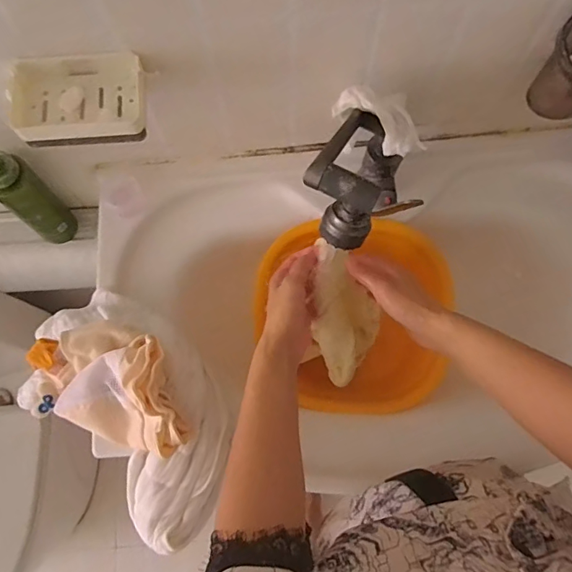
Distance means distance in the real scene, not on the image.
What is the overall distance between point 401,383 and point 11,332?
777 millimetres

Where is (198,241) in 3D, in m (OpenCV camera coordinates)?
(-0.139, -0.070, 0.731)

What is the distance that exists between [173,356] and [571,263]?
59.6 cm

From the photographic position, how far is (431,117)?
66.5 centimetres

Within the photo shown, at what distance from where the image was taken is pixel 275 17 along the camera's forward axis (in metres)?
0.47

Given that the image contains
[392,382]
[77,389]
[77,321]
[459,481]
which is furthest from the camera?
[392,382]

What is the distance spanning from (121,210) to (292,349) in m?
0.37

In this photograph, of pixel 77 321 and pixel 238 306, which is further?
pixel 238 306

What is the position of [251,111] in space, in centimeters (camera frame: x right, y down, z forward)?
(-4.6, -23.1, 62.0)

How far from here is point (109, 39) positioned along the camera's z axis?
47.8 cm

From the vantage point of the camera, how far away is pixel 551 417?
39.6 centimetres

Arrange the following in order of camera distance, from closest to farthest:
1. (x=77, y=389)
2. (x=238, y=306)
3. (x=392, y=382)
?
(x=77, y=389)
(x=392, y=382)
(x=238, y=306)

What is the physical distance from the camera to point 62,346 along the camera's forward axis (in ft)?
1.73

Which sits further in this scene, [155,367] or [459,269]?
[459,269]

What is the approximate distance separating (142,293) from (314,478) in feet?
1.31

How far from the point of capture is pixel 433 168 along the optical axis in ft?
2.34

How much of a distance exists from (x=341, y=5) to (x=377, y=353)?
17.65 inches

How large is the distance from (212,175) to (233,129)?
8.8 cm

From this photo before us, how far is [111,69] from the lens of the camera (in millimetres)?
514

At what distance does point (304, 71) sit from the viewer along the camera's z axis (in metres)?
0.55

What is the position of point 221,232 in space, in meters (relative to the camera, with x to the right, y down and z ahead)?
(-0.104, -0.085, 0.743)

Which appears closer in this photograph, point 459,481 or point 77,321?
point 459,481

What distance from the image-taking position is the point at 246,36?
491 millimetres
